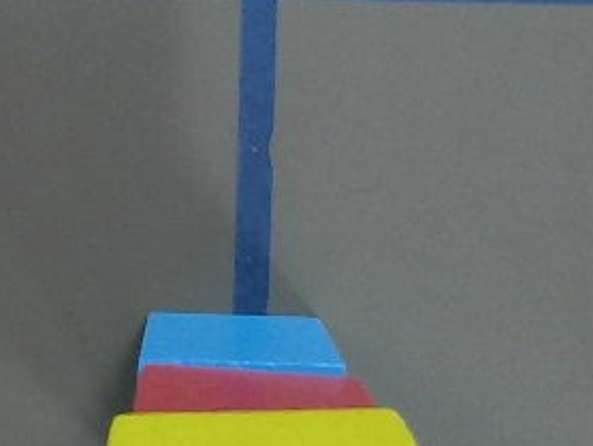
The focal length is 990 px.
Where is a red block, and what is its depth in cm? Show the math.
Location: (167, 387)
Edge pixels: (137, 388), (365, 388)
Size in pixels = 365 − 137 = 228 px
Real size ≈ 5.0 cm
Depth = focal length × real size ÷ size in pixels = 990 × 5.0 ÷ 228 = 21.7 cm
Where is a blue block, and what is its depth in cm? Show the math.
Location: (291, 344)
Edge pixels: (144, 341), (334, 345)
Size in pixels = √((334 − 144)² + (345 − 341)²) = 190 px
Real size ≈ 4.7 cm
Depth = focal length × real size ÷ size in pixels = 990 × 4.7 ÷ 190 = 24.5 cm
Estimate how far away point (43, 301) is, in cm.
27.4
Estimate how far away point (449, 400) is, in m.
0.275
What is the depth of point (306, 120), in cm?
27.3
